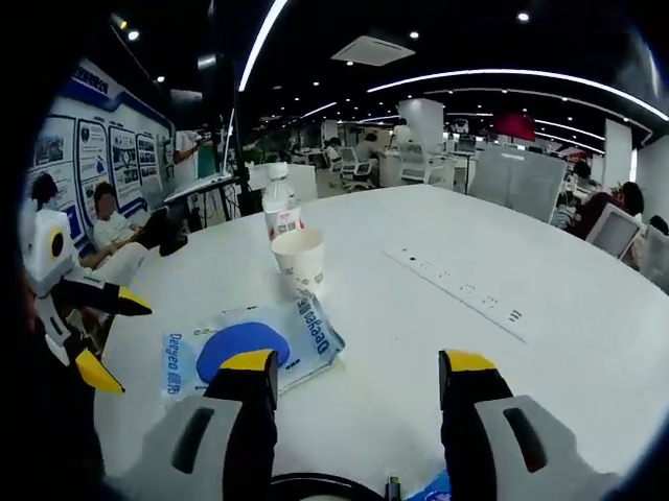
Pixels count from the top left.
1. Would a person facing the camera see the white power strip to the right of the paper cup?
no
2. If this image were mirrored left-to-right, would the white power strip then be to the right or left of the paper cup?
left
